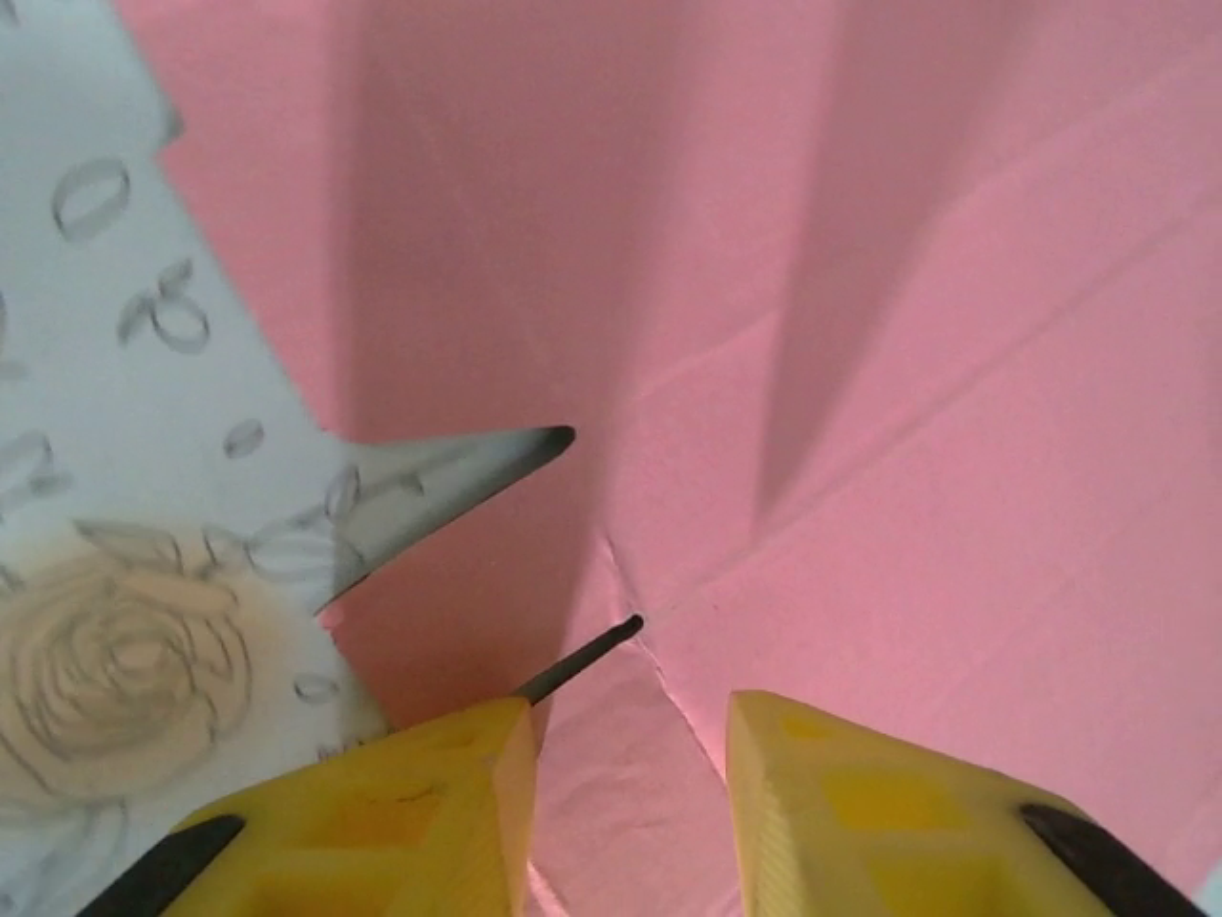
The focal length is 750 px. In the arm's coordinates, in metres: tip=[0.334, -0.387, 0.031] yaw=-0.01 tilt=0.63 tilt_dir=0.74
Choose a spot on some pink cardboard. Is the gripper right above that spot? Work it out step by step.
Pink cardboard: at (854, 276)
Spot straight below the gripper: (594, 705)
Error right in the image ≈ 0.046 m
Error up in the image ≈ 0.061 m
Image right, in the arm's axes = (cos(yaw), sin(yaw)) = (cos(-0.01), sin(-0.01)) = (1.000, -0.010)
Image up, in the arm's axes = (-sin(yaw), cos(yaw)) = (0.010, 1.000)
Move = error right × image right + error up × image up = 0.046 × (1.000, -0.010) + 0.061 × (0.010, 1.000) = (0.047, 0.061) m
New position = tip + move = (0.334, -0.387) + (0.047, 0.061) = (0.381, -0.326) m
Distance to move = √(0.047² + 0.061²) = 0.077 m
Lined up (within 0.02 m)? 0.077 ≥ 0.02, so no
